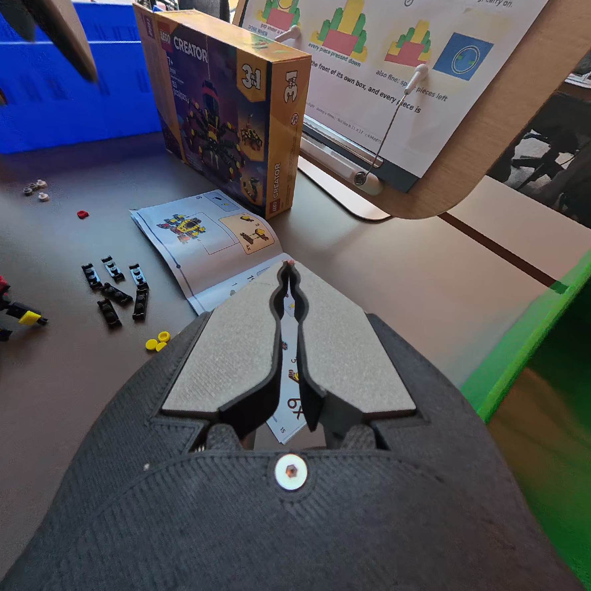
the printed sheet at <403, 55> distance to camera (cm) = 21.7
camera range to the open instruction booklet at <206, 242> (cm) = 23.9
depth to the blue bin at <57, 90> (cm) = 28.7
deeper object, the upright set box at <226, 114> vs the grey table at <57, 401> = upright set box
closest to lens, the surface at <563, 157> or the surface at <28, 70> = surface at <28, 70>
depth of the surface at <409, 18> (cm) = 21.1
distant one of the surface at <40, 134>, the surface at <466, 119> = surface at <40, 134>
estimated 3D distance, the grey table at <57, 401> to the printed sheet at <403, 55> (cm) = 36.0
